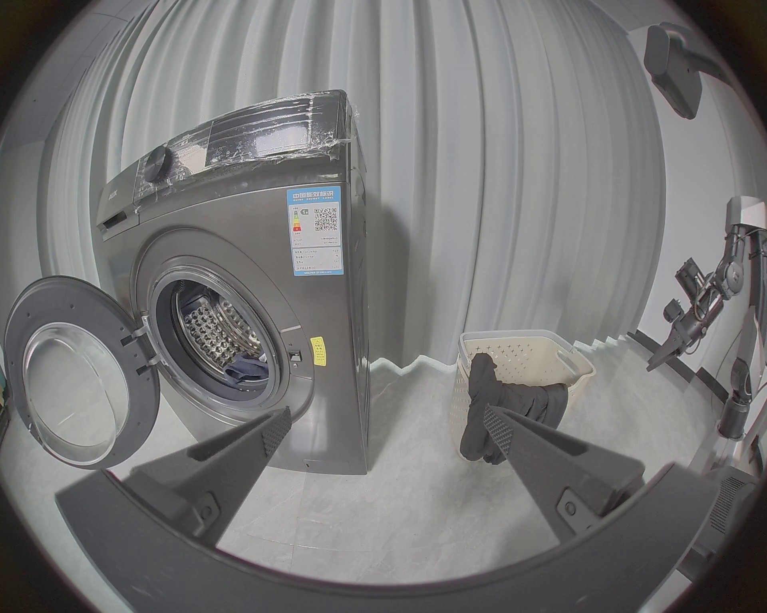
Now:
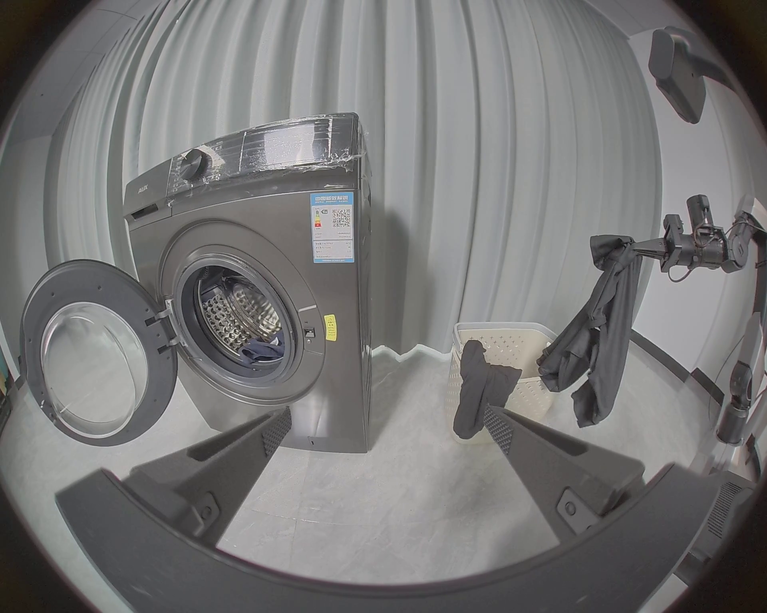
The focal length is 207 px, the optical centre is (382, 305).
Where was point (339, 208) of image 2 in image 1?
[323, 207]
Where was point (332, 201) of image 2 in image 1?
[314, 198]
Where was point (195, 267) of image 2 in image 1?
[167, 282]
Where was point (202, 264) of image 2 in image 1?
[173, 278]
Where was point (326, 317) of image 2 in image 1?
[313, 340]
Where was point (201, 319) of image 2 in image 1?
[181, 335]
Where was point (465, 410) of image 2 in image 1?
[473, 431]
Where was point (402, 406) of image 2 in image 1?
[404, 420]
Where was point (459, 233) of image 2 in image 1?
[463, 233]
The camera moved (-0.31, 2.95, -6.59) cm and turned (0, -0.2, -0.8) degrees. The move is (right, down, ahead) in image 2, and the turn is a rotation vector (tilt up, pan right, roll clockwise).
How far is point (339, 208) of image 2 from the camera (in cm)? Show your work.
Match in image 1: (323, 207)
Lens distortion: too large to triangulate
Estimated depth: about 29.9 cm
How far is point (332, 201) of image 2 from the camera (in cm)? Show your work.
Match in image 1: (314, 198)
Lens distortion: too large to triangulate
Estimated depth: about 29.3 cm
